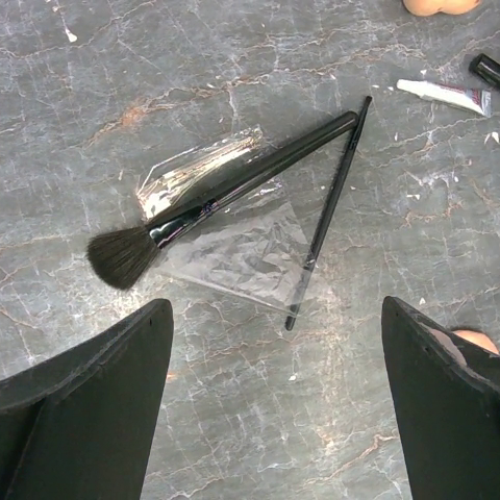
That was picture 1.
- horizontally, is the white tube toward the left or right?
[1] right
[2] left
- 1
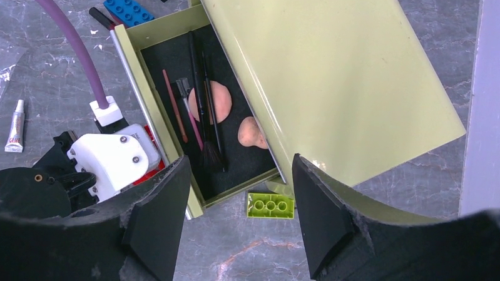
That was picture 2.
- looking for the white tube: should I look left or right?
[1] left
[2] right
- 1
